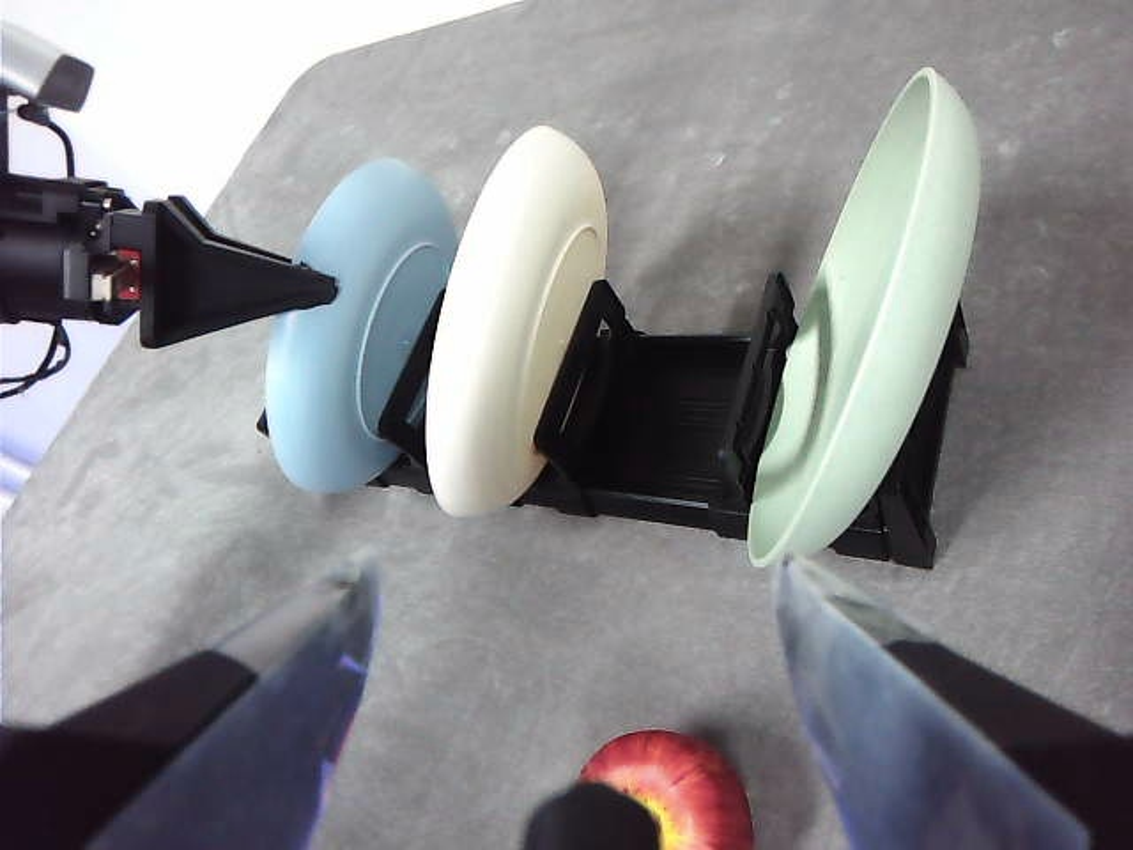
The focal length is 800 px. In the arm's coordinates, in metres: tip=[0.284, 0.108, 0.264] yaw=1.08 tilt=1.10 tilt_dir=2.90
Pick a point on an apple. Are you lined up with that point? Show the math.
Apple: at (670, 771)
Going straight down, the gripper lands: below the image
Offset right in the image ~ -0.058 m
Offset up in the image ~ 0.028 m
Image right, in the arm's axes = (cos(yaw), sin(yaw)) = (cos(1.08), sin(1.08)) = (0.471, 0.882)
Image up, in the arm's axes = (-sin(yaw), cos(yaw)) = (-0.882, 0.471)
Move = offset right * image right + offset up * image up = -0.058 * (0.471, 0.882) + 0.028 * (-0.882, 0.471) = (-0.052, -0.038) m
Target = tip + move = (0.284, 0.108) + (-0.052, -0.038) = (0.232, 0.070) m
Distance to move = sqrt((-0.052)**2 + (-0.038)**2) = 0.064 m
Lined up (within 0.02 m)? 0.064 >= 0.02, so no
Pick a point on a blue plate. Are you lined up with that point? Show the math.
Blue plate: at (383, 234)
Going straight down, the gripper lands: below the image
Offset right in the image ~ -0.152 m
Offset up in the image ~ 0.269 m
Image right, in the arm's axes = (cos(yaw), sin(yaw)) = (cos(1.08), sin(1.08)) = (0.471, 0.882)
Image up, in the arm's axes = (-sin(yaw), cos(yaw)) = (-0.882, 0.471)
Move = offset right * image right + offset up * image up = -0.152 * (0.471, 0.882) + 0.269 * (-0.882, 0.471) = (-0.309, -0.007) m
Target = tip + move = (0.284, 0.108) + (-0.309, -0.007) = (-0.025, 0.101) m
Distance to move = sqrt((-0.309)**2 + (-0.007)**2) = 0.309 m
Lined up (within 0.02 m)? 0.309 >= 0.02, so no
